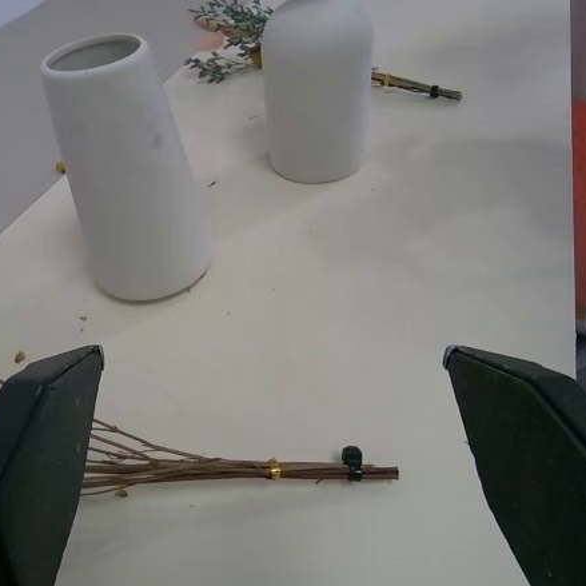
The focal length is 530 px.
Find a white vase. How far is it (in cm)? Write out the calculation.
Pixel: (143, 220)
Endpoints: (96, 38), (162, 297)
Size in the image = sqrt((162 - 96)**2 + (297 - 38)**2) = 267 px
Physical size ~ 14.5 cm
Depth = focal length * physical size / size in the image = 530 * 14.5 / 267 = 28.8 cm
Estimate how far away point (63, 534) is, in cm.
8.0
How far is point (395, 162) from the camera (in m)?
0.396
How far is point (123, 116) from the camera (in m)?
0.253
